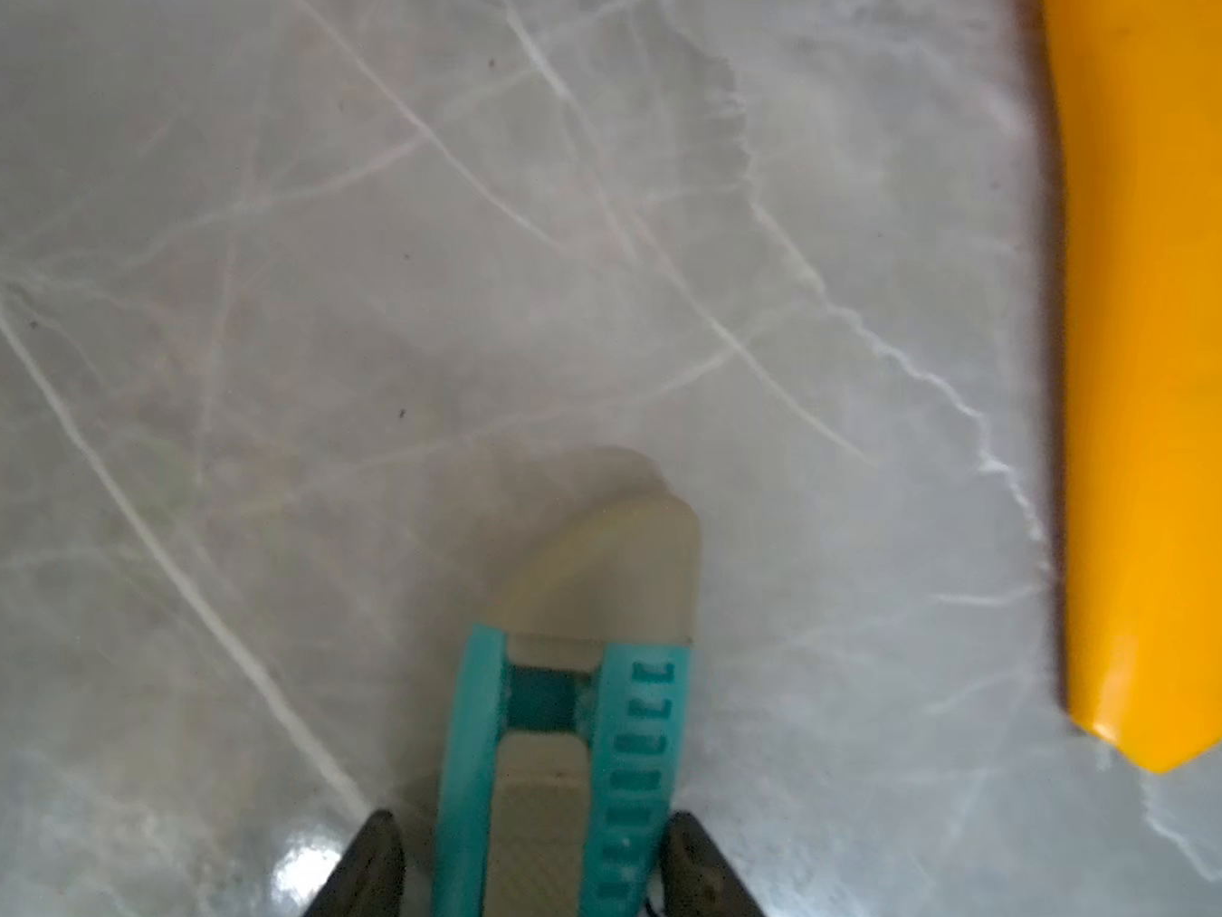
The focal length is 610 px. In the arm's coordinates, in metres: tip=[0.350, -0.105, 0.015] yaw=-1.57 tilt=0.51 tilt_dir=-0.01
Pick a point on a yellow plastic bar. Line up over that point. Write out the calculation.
Yellow plastic bar: pixel (1179, 50)
Where the gripper would land: (526, 850)
Gap right in the picture ≈ 0.090 m
Gap up in the picture ≈ 0.109 m
Picture right, in the arm's axes = (cos(yaw), sin(yaw)) = (cos(-1.57), sin(-1.57)) = (0.001, -1.000)
Picture up, in the arm's axes = (-sin(yaw), cos(yaw)) = (1.000, 0.001)
Move = gap right × picture right + gap up × picture up = 0.090 × (0.001, -1.000) + 0.109 × (1.000, 0.001) = (0.109, -0.090) m
Goal = tip + move = (0.350, -0.105) + (0.109, -0.090) = (0.459, -0.195) m
Distance to move = √(0.109² + (-0.090)²) = 0.141 m
Lined up already (within 0.02 m)? 0.141 ≥ 0.02, so no
